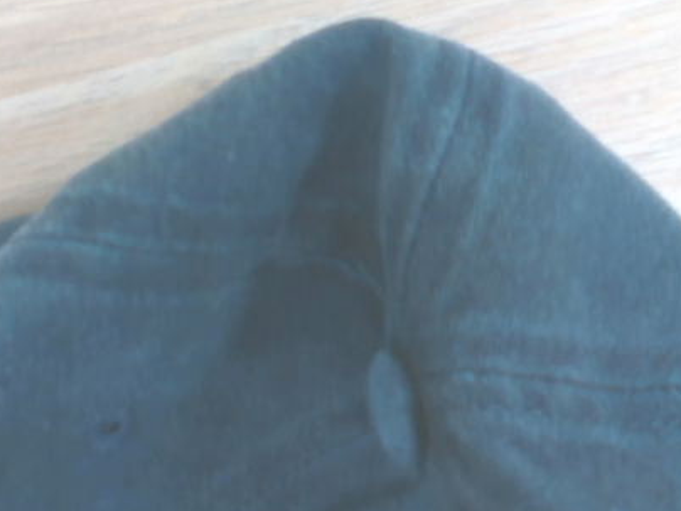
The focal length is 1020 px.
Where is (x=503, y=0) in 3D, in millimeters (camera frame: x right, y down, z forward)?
(33, -52, 207)

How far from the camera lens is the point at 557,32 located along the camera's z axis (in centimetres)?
20.9

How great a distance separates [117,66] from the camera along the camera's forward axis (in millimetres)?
194

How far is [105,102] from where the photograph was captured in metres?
0.19

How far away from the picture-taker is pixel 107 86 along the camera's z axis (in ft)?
0.64

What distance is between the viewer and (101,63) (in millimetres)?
194

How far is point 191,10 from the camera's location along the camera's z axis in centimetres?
19.6

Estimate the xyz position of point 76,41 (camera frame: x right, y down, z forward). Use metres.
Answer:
(-0.051, -0.041, 0.193)

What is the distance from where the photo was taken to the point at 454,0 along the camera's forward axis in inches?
8.09

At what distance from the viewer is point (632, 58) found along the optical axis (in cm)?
21.2

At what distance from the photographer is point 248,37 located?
0.20 metres
